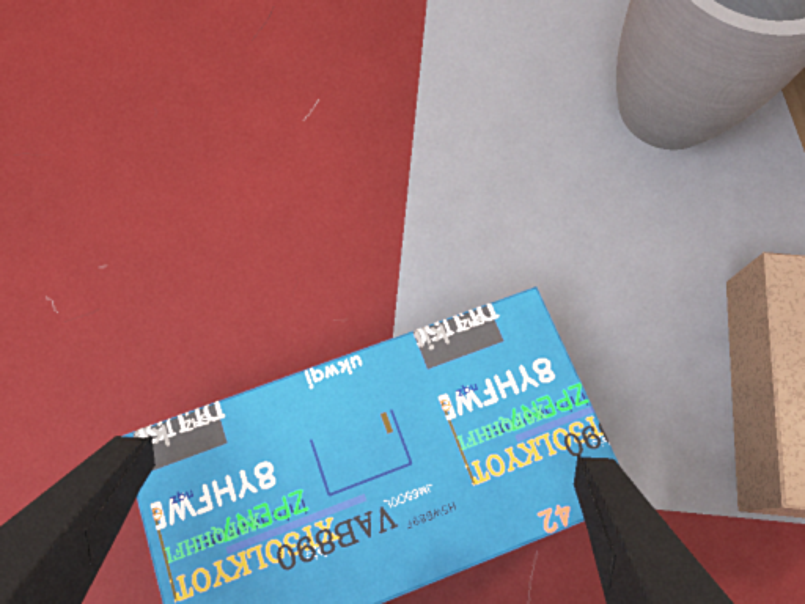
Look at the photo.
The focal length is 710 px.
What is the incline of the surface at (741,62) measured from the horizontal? Approx. 89°
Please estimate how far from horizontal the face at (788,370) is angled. Approx. 0°
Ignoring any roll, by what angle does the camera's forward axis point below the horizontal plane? Approx. 71°
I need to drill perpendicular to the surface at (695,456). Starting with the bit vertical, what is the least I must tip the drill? Approx. 0°
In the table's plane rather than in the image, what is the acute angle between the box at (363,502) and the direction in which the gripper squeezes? Approx. 23°
